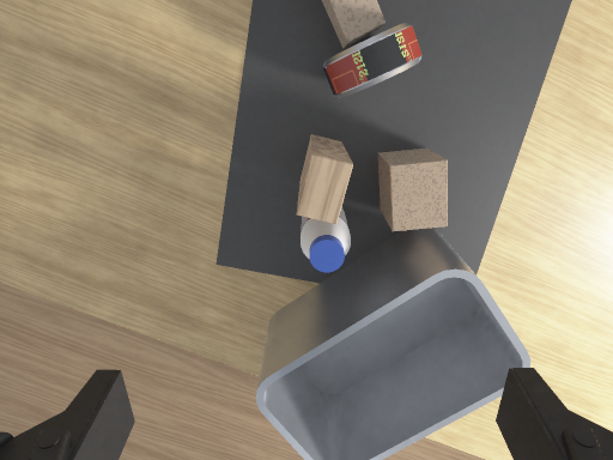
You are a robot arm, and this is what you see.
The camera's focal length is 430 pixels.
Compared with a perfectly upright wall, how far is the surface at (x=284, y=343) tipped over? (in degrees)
0 degrees

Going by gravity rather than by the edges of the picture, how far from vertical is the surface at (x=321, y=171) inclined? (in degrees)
90 degrees

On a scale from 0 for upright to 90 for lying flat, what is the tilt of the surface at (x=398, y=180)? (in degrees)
89 degrees

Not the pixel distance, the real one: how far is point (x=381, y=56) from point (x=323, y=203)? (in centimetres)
13.0 cm

